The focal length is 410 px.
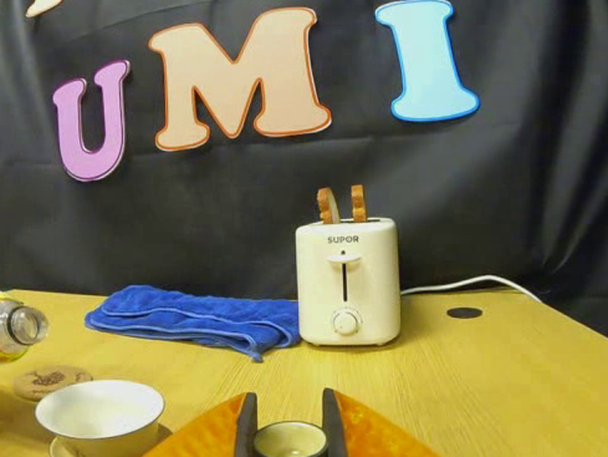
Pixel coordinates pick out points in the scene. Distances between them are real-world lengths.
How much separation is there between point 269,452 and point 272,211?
74.5 cm

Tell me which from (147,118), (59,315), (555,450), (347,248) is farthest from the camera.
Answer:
(147,118)

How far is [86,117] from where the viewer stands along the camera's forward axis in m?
0.93

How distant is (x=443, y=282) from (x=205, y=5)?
36.40 inches

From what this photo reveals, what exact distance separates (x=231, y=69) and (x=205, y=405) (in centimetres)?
77.9

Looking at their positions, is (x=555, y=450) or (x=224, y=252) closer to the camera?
(x=555, y=450)

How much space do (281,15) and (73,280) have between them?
93.6 cm

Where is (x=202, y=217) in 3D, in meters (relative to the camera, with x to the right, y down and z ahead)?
(-0.228, -0.028, 0.869)

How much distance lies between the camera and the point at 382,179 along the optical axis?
76.7 centimetres

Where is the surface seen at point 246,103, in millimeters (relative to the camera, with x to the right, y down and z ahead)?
(-125, -310, 828)

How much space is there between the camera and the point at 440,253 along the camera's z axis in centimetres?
71.4

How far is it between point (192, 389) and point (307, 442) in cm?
31.4

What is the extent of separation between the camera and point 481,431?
0.26 meters

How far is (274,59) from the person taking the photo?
81.1 cm

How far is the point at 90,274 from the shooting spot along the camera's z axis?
93.5cm

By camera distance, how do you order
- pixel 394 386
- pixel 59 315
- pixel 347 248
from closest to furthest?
pixel 394 386 → pixel 347 248 → pixel 59 315

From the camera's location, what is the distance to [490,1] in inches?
25.89

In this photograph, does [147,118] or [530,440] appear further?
[147,118]

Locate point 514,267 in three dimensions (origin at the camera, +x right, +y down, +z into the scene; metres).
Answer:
(0.395, 0.083, 0.670)

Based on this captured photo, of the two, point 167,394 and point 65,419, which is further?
point 167,394

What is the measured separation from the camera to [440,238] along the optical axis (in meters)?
0.71

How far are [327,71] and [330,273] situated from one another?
21.21 inches

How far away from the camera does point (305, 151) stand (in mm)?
813
